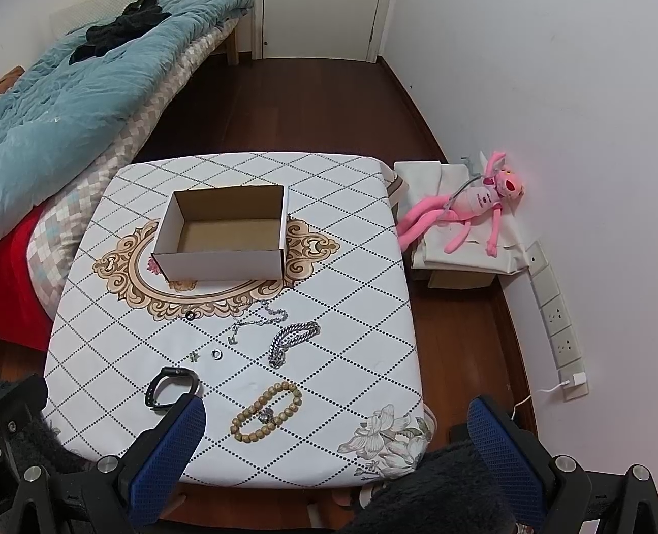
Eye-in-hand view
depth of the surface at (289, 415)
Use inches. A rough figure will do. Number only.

13

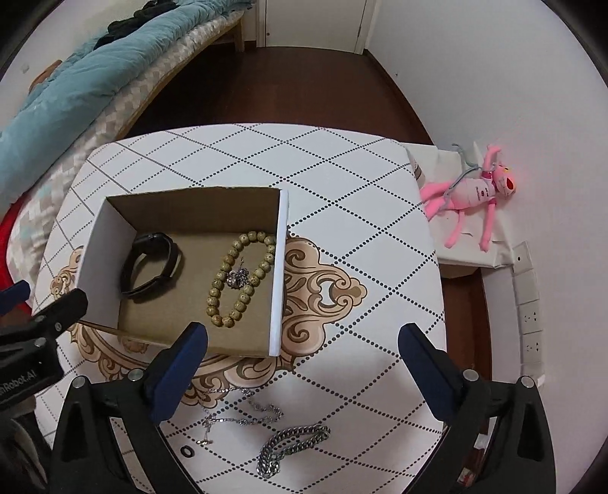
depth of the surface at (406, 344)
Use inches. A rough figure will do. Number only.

4

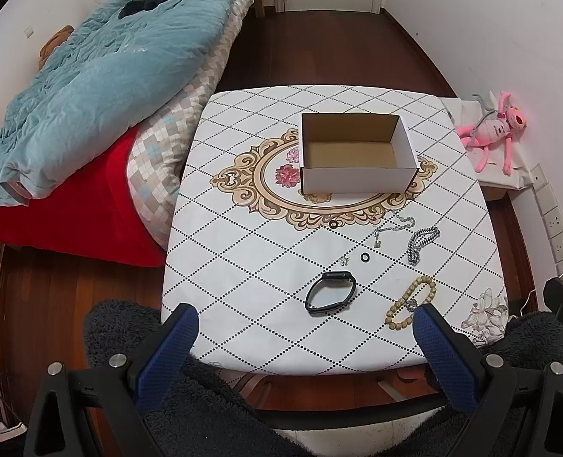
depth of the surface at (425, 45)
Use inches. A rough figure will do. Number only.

45

